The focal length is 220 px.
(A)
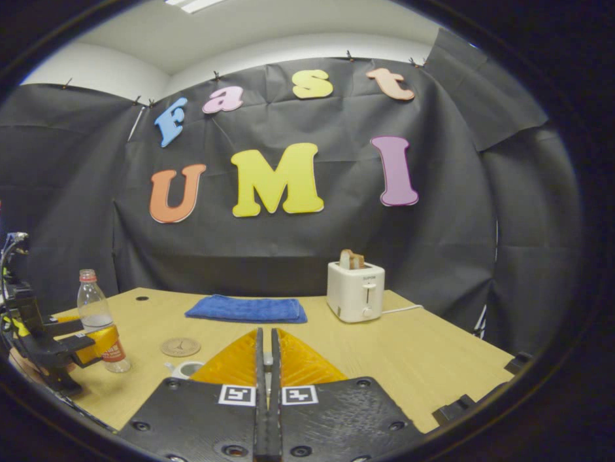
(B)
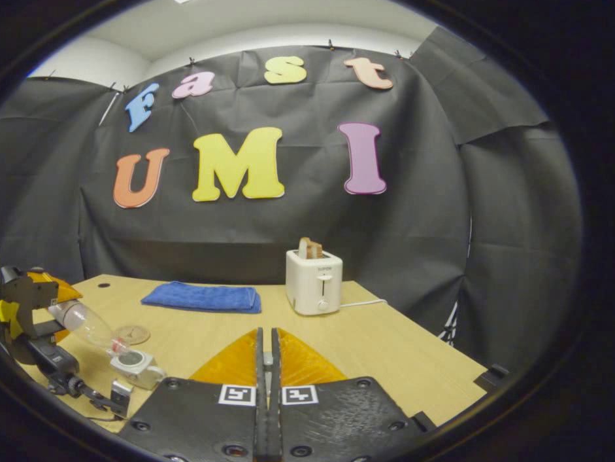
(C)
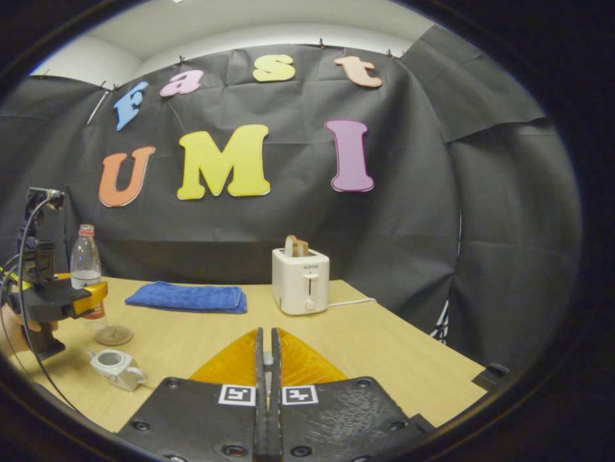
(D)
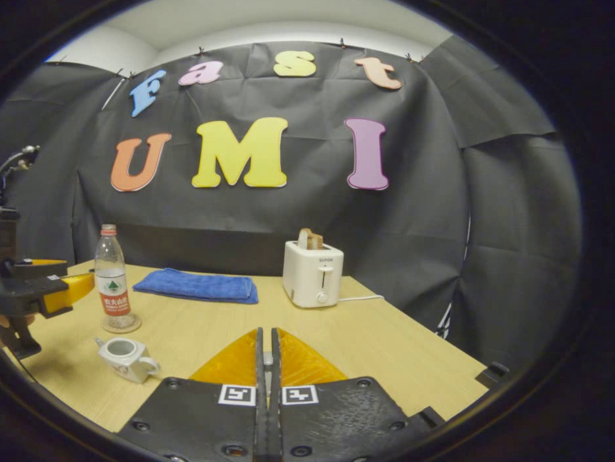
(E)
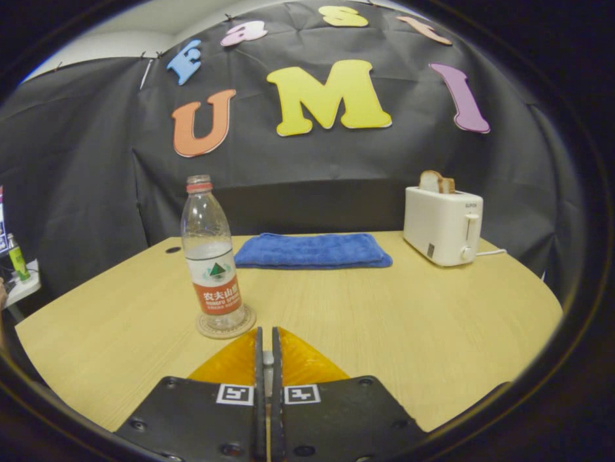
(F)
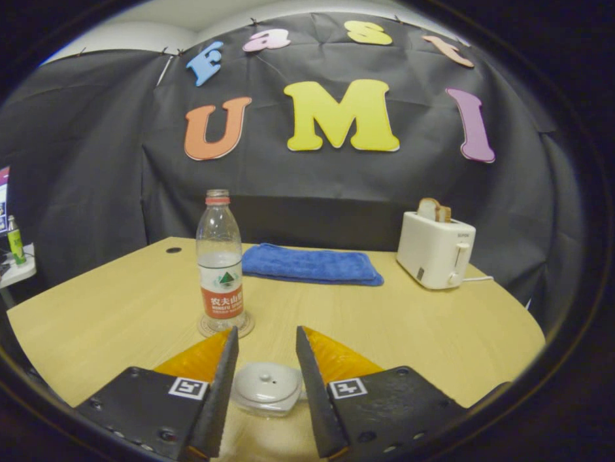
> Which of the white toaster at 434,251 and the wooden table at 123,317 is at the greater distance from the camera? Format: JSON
{"estimate": "white toaster"}
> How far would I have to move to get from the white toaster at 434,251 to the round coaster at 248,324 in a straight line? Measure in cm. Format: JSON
{"estimate_cm": 40.8}
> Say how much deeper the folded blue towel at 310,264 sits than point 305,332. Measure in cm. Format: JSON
{"estimate_cm": 39.7}
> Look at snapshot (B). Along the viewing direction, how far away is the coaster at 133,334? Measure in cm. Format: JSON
{"estimate_cm": 29.1}
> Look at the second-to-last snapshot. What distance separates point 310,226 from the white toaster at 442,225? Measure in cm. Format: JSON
{"estimate_cm": 41.5}
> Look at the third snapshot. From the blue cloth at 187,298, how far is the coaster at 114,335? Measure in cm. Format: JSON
{"estimate_cm": 27.2}
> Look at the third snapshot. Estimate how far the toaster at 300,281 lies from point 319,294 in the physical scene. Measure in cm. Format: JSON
{"estimate_cm": 6.5}
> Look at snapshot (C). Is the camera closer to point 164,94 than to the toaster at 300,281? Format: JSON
{"estimate": false}
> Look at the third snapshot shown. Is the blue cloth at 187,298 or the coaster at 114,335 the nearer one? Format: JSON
{"estimate": "coaster"}
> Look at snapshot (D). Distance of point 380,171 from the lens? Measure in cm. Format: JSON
{"estimate_cm": 68.5}
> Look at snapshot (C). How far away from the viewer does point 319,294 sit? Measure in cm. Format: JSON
{"estimate_cm": 50.4}
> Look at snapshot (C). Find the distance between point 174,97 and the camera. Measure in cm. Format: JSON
{"estimate_cm": 68.8}
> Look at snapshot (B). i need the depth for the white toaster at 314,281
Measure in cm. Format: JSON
{"estimate_cm": 50.4}
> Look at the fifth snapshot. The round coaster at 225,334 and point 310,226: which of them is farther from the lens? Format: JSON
{"estimate": "point 310,226"}
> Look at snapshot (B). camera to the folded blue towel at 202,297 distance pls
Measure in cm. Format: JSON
{"estimate_cm": 54.8}
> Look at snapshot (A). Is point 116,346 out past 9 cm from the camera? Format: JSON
{"estimate": true}
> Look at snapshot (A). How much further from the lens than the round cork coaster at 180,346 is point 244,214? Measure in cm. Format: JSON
{"estimate_cm": 47.3}
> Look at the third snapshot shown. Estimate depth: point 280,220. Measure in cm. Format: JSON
{"estimate_cm": 71.5}
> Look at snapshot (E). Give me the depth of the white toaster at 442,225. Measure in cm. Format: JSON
{"estimate_cm": 37.0}
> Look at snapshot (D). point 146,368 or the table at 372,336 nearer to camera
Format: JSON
{"estimate": "point 146,368"}
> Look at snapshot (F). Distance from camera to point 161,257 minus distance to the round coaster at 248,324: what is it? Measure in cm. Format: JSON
{"estimate_cm": 27.5}
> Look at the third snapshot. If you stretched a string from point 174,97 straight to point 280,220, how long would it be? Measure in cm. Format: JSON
{"estimate_cm": 90.4}
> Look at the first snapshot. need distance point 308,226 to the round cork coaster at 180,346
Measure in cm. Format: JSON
{"estimate_cm": 60.9}
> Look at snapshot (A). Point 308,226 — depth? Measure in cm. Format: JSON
{"estimate_cm": 77.9}
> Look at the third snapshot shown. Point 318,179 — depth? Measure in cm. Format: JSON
{"estimate_cm": 70.4}
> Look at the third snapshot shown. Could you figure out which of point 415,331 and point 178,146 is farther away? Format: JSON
{"estimate": "point 178,146"}
